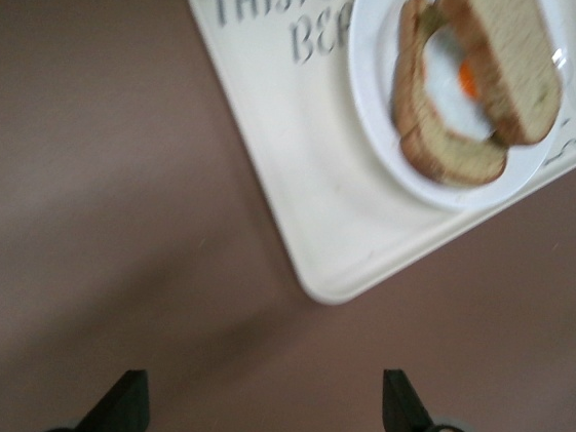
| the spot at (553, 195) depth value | 41.0 centimeters |
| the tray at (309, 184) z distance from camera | 30.8 centimeters |
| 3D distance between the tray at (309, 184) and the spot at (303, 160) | 1.9 centimeters |
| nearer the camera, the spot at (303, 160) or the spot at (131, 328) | the spot at (131, 328) |
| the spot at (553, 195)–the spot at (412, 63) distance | 23.2 centimeters |
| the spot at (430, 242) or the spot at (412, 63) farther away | the spot at (430, 242) |
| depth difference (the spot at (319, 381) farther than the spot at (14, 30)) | 8.0 centimeters |
